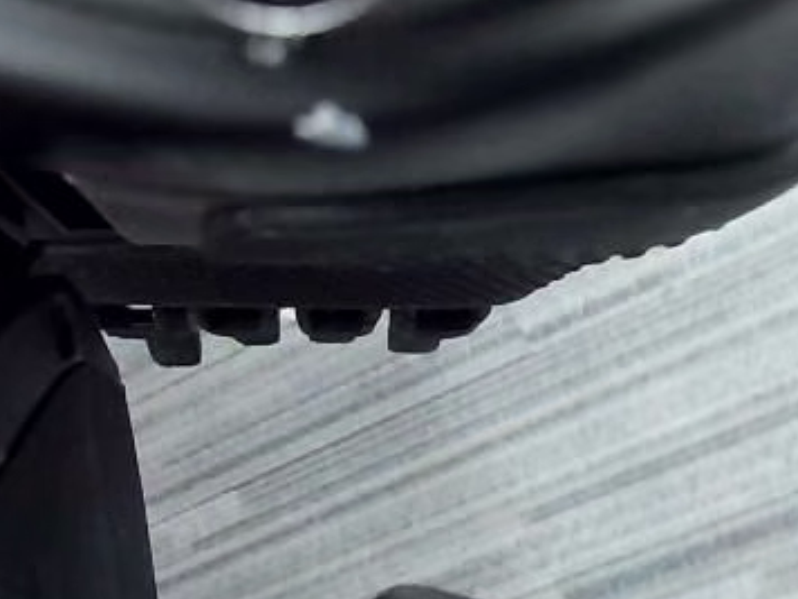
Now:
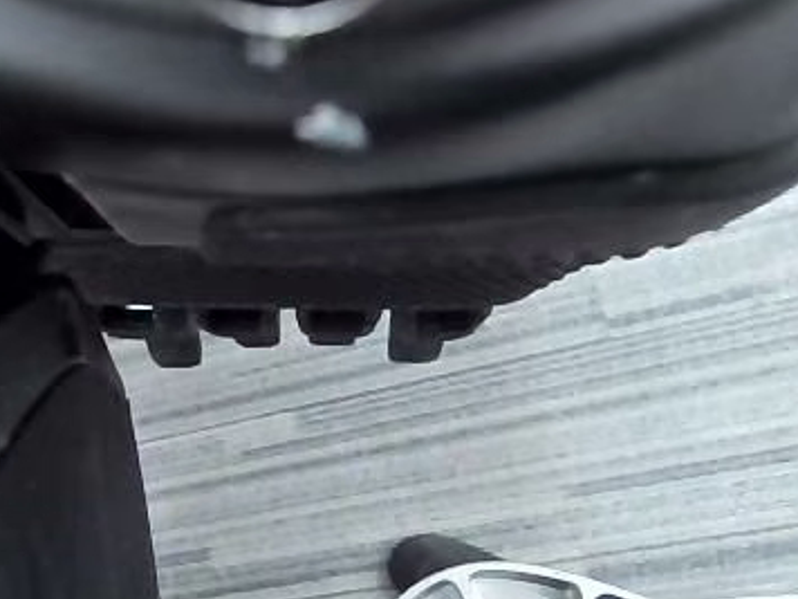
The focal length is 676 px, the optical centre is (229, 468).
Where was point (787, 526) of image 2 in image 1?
[748, 510]
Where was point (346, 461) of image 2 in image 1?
[299, 530]
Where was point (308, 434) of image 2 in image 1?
[255, 510]
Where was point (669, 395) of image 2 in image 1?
[601, 401]
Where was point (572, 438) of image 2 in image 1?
[517, 463]
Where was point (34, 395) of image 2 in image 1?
on the gripper
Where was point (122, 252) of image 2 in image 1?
on the gripper
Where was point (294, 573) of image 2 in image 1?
out of view
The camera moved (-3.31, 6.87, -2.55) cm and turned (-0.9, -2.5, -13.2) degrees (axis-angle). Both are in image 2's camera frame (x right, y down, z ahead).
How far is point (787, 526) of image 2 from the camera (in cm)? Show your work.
Same point in image 1: (748, 510)
Lens distortion: small
Corrected for the turn = (748, 510) rotated by (0.9, 2.5, 13.2) degrees = (772, 625)
Shift in y = 625 − 526 = 99 px
Pixels from centre = 625 − 468 = 157 px
Depth = (focal length × move down − pixels from centre × move ahead) ÷ shift = (676 × 6.87 − 157 × (-2.55)) ÷ 99 = (4644.12 − (-400.35)) ÷ 99 = 5044.47 ÷ 99 = 51.0 cm
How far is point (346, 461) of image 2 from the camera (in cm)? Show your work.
Same point in image 1: (299, 530)
Lens distortion: small
Corrected for the turn = (299, 530) rotated by (0.9, 2.5, 13.2) degrees = (314, 537)
Shift in y = 537 − 461 = 76 px
Pixels from centre = 537 − 468 = 69 px
Depth = (focal length × move down − pixels from centre × move ahead) ÷ shift = (676 × 6.87 − 69 × (-2.55)) ÷ 76 = (4644.12 − (-175.95)) ÷ 76 = 4820.07 ÷ 76 = 63.4 cm
